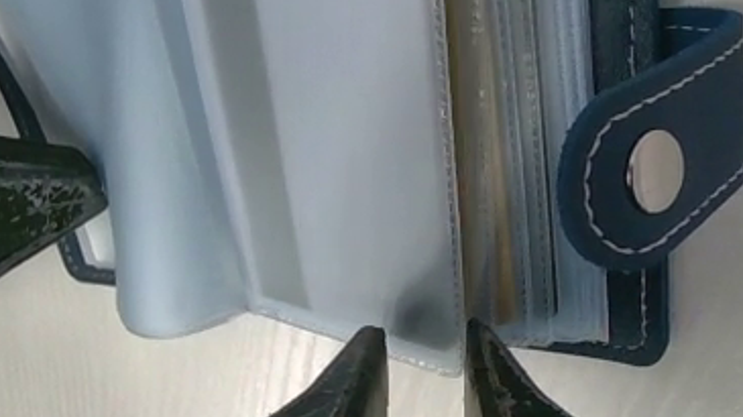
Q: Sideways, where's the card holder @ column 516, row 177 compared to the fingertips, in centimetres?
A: Right by 1.5 cm.
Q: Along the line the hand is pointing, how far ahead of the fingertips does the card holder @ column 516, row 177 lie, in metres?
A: 0.009 m.
